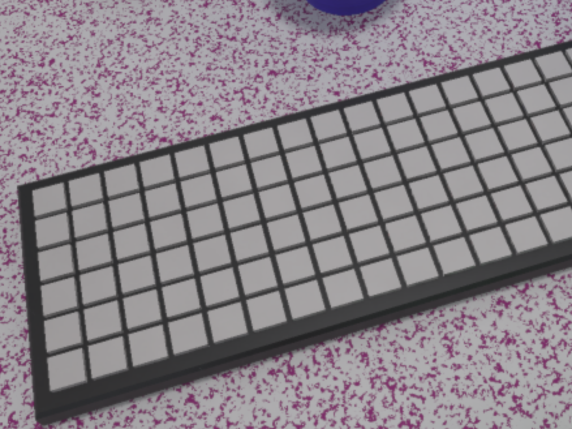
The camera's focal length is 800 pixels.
- How far are the point at (334, 150) and the keyboard at (411, 201) from each other?
- 5.1 cm.
- Could you tell me how far apart the point at (493, 137) and the point at (283, 164) really are?
- 11.3 cm.
- How much distance separates the camera from the point at (180, 369)?
- 38.4 cm.
- Could you estimate how far the keyboard at (411, 201) is from the camera?
- 41.2 cm.
- How far back from the lens is the point at (493, 137)?
- 42.1 cm.
